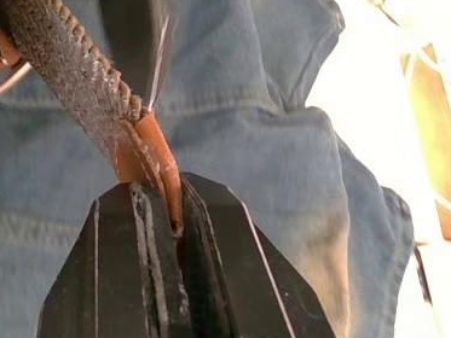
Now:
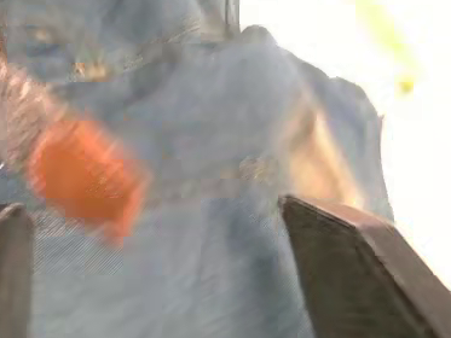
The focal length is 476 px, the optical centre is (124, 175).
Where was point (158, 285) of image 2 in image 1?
hidden
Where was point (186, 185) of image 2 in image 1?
hidden
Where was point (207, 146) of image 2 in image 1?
hidden
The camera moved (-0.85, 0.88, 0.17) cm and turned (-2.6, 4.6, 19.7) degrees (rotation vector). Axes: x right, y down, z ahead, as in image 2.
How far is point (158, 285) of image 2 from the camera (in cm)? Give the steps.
Match in image 1: hidden, so can't triangulate
Depth by eye ≈ 21.8 cm
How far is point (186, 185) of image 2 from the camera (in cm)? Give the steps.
Match in image 1: hidden, so can't triangulate
Depth by eye ≈ 24.9 cm
